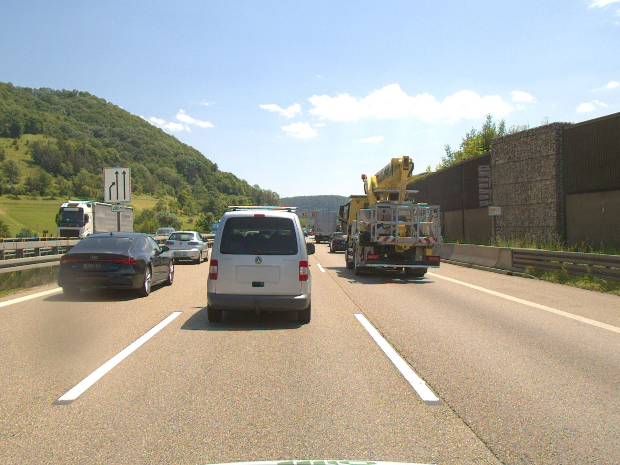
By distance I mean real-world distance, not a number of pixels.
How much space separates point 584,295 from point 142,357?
11735 millimetres

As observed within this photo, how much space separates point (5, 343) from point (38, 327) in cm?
131

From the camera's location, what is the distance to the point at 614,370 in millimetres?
7061

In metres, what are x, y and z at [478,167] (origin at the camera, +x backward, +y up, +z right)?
(-34.94, 3.43, 9.34)

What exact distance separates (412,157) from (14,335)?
546 inches

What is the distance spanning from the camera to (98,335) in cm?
897

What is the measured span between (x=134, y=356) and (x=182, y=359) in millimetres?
595

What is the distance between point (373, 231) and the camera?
70.9ft

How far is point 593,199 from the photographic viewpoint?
2581cm

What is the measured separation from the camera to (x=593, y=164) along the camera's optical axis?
2581 cm

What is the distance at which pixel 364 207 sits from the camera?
84.8 feet

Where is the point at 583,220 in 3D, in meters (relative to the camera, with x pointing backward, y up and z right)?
(-26.52, 0.48, 11.46)

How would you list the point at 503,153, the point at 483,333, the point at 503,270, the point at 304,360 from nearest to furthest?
the point at 304,360 < the point at 483,333 < the point at 503,270 < the point at 503,153

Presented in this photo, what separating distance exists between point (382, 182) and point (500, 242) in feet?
24.2

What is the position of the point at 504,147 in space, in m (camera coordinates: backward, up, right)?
(-31.43, 4.06, 9.68)

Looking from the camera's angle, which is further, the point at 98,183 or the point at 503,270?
the point at 98,183

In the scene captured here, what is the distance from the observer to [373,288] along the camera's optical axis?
55.2 feet

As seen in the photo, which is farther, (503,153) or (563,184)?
(503,153)

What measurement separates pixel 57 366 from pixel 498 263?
21484 mm

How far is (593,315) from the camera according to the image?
461 inches

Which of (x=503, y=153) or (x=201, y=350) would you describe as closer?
(x=201, y=350)

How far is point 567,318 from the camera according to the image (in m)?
11.3

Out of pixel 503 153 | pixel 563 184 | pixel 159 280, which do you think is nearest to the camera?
pixel 159 280
